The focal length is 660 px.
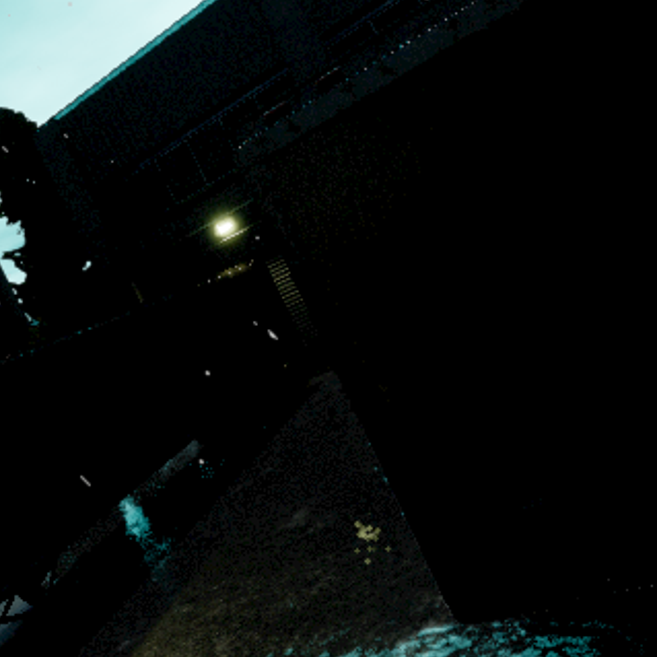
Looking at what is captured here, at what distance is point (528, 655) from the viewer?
4.55 m

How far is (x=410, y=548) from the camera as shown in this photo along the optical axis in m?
6.62

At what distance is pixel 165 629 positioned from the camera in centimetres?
702

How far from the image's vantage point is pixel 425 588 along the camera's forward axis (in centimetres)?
583

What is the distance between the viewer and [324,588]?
21.4ft

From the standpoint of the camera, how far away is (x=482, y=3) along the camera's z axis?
2625 millimetres

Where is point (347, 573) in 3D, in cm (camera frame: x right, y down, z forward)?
(12, 249, 664)

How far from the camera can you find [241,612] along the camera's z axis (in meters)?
6.70

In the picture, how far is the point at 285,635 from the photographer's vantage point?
19.5 feet

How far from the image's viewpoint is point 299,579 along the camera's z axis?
691cm
